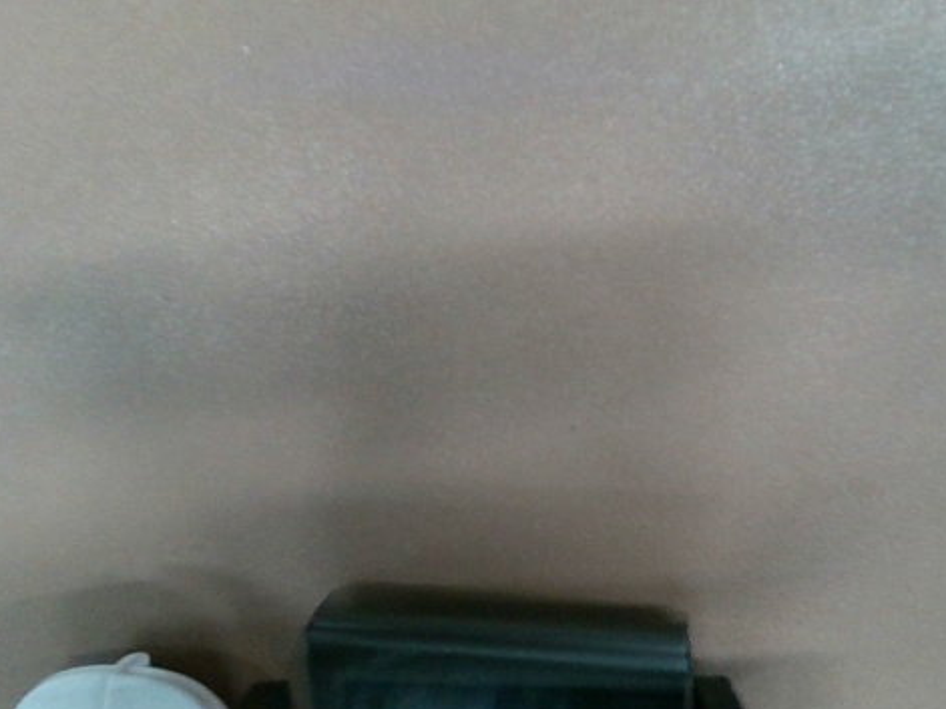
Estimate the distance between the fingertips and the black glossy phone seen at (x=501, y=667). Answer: Approximately 33 mm.
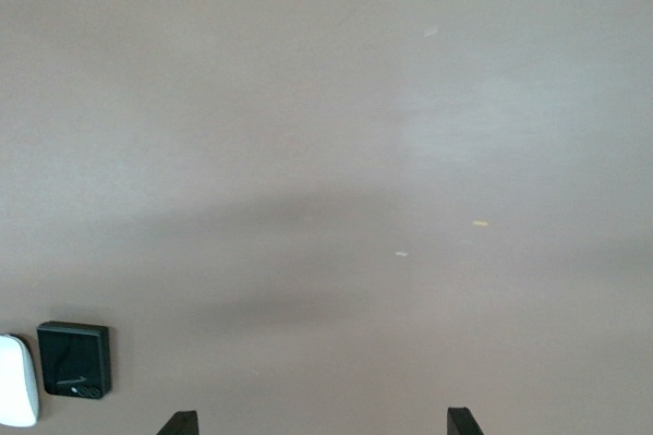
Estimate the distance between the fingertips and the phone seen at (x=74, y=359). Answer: Approximately 437 mm.
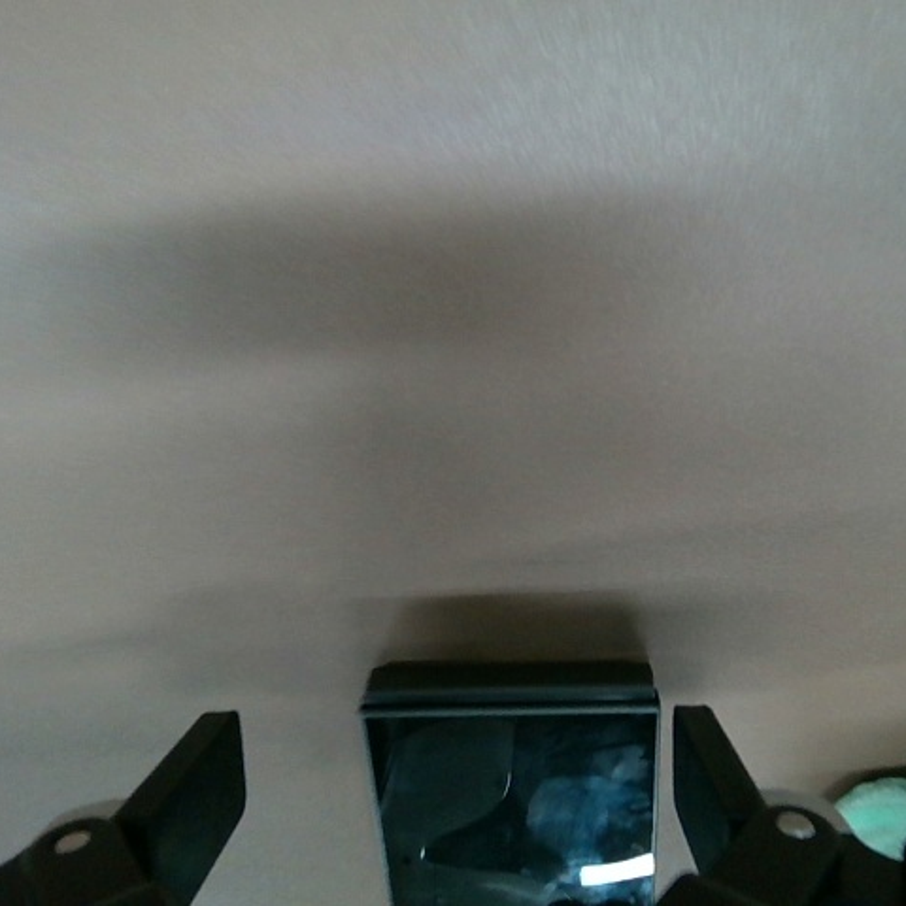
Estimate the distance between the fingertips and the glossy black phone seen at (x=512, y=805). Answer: Approximately 33 mm.
